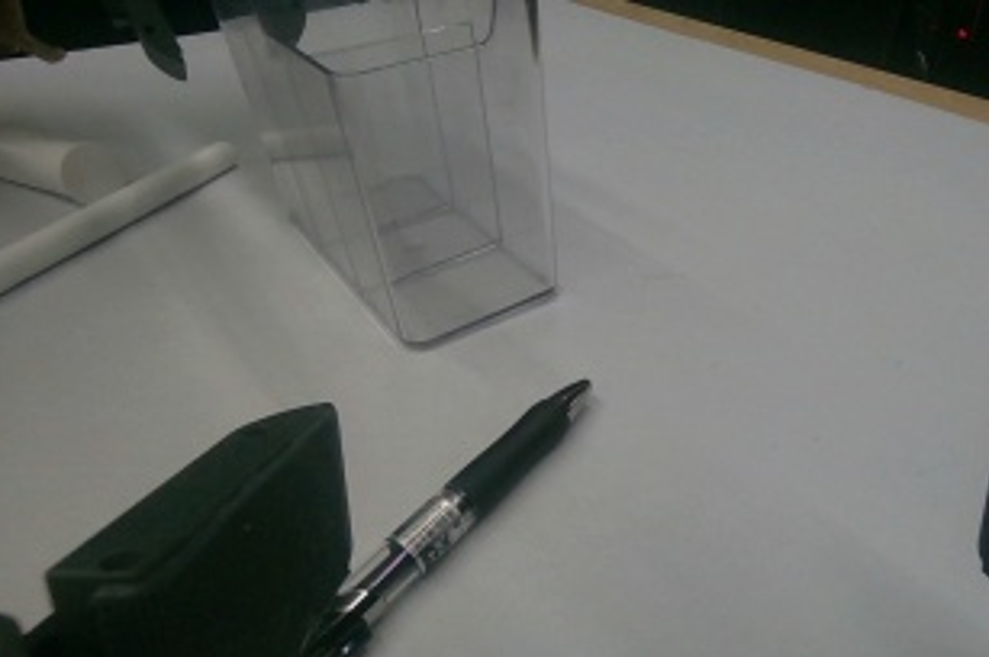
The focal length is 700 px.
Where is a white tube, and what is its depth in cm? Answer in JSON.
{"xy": [66, 169], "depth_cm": 29.3}
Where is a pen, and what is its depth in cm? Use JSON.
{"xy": [417, 545], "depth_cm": 15.9}
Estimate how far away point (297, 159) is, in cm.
23.5
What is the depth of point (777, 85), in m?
0.426
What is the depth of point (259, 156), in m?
0.350
